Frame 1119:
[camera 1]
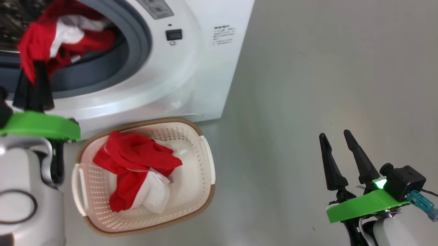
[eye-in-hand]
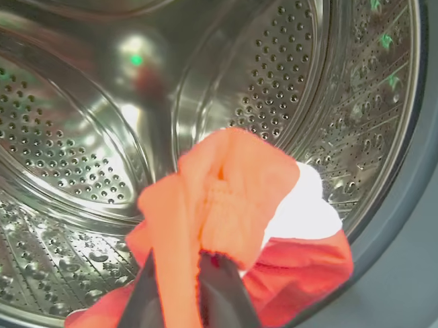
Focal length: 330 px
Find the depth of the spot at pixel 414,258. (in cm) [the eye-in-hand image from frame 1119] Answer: Its depth is about 14.6 centimeters.
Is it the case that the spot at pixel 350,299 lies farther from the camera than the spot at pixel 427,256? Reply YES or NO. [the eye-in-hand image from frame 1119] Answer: YES.
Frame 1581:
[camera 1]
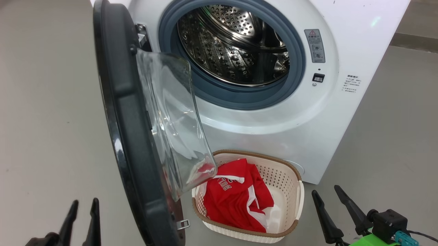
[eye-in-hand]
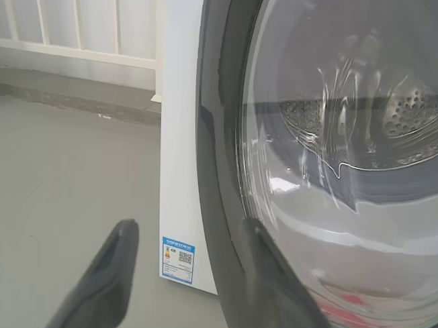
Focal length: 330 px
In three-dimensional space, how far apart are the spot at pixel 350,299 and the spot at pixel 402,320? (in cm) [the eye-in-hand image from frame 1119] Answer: About 2.4 centimeters.
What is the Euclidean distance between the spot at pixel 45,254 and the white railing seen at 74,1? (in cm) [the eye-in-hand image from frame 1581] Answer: That's roughly 106.0 centimeters.
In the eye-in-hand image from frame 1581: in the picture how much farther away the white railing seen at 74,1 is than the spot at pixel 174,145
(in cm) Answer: by 77.4 centimeters
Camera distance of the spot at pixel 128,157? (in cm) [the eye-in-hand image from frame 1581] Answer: Maybe 125.0 centimeters.
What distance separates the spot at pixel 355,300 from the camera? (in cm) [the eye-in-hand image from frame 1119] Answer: About 16.2 centimeters from the camera.
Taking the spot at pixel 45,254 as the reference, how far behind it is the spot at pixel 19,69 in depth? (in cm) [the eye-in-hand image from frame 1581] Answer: It's 83.3 centimeters deeper.
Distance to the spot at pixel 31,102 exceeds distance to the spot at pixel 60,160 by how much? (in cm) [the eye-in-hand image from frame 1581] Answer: Around 43.6 centimeters, I think.
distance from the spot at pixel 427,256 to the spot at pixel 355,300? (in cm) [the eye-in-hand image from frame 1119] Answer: That's roughly 4.0 centimeters.
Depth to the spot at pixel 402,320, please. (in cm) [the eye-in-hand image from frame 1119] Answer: Close to 14.7 centimeters.
